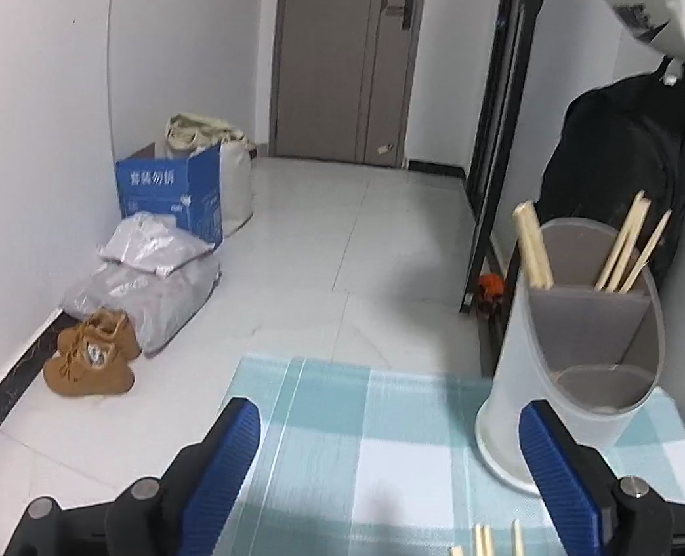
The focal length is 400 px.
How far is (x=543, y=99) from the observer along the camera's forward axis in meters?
0.970

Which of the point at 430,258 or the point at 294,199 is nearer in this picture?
the point at 430,258

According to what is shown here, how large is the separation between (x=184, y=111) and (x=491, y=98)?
1.482m

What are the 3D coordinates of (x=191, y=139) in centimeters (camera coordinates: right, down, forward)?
(-54.7, -49.6, 132.2)

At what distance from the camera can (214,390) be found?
0.854 meters

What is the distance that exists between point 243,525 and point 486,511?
0.167 metres

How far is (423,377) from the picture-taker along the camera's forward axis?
35.2 centimetres

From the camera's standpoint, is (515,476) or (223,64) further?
(223,64)

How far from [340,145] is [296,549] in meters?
2.405

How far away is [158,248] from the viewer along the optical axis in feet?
3.480

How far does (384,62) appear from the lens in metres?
2.095

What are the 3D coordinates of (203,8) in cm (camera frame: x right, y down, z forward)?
(-62.6, -115.4, 138.0)

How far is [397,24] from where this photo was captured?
1960 mm

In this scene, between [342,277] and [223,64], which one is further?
[223,64]

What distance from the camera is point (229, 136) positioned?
53.38 inches

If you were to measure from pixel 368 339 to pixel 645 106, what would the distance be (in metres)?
0.836

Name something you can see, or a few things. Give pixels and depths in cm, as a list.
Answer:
- blue box (172, 192): 113.1 cm
- black bag (625, 172): 35.2 cm
- white utensil holder (579, 356): 24.5 cm
- checked tablecloth (336, 435): 29.5 cm

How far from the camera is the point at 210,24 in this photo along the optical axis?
1.493 m
